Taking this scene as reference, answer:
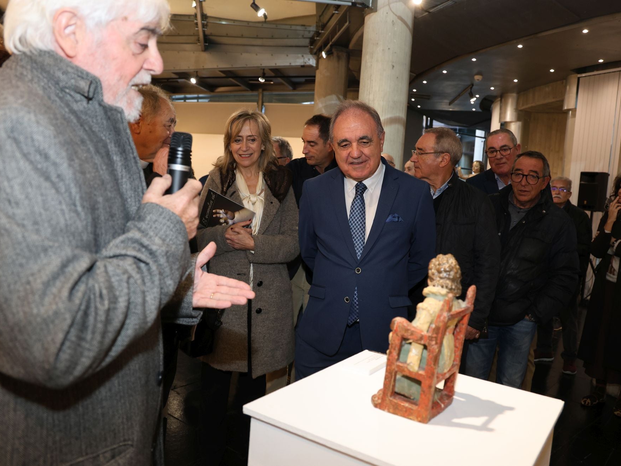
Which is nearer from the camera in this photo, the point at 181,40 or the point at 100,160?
the point at 100,160

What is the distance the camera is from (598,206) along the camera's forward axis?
8.70m

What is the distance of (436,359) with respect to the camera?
1.26 meters

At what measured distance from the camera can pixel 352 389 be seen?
1.45 meters

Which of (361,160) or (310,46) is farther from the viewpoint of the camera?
(310,46)

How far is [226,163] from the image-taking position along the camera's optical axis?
9.73 ft

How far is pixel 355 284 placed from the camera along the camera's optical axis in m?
2.10

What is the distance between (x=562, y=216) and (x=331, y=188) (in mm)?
1653

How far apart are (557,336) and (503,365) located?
11.3 ft

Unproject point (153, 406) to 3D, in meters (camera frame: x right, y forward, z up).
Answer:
(-0.37, 1.18, -0.41)

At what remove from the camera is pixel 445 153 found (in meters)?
2.89

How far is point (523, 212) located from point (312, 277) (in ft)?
4.78

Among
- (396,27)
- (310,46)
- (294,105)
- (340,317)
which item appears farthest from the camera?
(294,105)

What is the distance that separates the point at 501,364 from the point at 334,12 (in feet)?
25.6

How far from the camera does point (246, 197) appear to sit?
2920mm

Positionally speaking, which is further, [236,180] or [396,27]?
[396,27]

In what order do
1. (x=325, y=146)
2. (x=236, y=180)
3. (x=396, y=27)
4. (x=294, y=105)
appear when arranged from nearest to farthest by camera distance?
1. (x=236, y=180)
2. (x=325, y=146)
3. (x=396, y=27)
4. (x=294, y=105)

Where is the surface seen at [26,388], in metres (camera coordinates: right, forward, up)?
(-0.55, 0.97, -0.30)

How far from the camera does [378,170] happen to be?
90.8 inches

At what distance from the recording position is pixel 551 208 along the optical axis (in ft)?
10.1

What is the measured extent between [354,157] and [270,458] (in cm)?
134

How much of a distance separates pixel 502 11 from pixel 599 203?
152 inches

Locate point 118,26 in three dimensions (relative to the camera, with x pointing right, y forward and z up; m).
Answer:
(-0.40, 1.04, 0.43)
